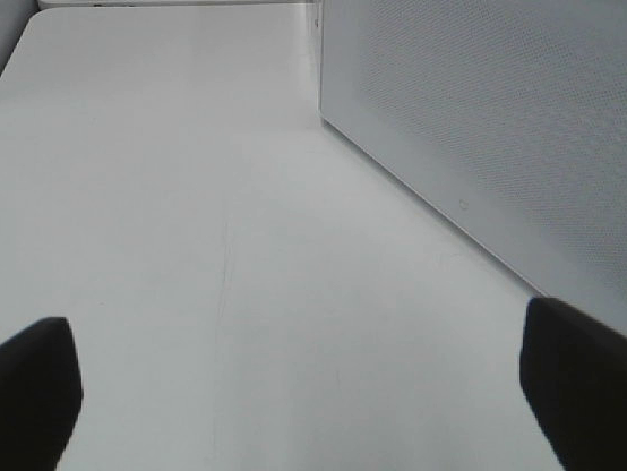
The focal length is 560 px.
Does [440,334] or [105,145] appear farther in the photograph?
[105,145]

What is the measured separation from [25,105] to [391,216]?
1.305ft

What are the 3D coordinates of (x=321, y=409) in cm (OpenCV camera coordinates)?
(0.5, 11.4, 37.4)

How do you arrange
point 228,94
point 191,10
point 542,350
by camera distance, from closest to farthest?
point 542,350, point 228,94, point 191,10

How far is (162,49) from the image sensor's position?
2.103 feet

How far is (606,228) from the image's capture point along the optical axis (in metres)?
0.34

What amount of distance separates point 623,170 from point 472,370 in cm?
16.2

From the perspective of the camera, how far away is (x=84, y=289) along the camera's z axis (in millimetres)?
434

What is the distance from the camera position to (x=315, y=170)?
1.685 feet

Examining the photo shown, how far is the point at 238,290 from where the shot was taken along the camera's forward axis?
433 mm

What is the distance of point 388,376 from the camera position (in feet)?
1.27

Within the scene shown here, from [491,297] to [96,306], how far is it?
0.978ft

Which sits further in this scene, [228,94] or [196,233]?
[228,94]

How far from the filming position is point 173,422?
1.212 ft

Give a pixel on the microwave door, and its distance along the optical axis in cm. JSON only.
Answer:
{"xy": [509, 112], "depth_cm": 35.9}

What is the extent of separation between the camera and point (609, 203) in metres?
0.33

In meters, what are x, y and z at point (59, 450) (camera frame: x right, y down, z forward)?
(-0.051, 0.043, 0.114)

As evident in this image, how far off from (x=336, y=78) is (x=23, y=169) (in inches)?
11.93
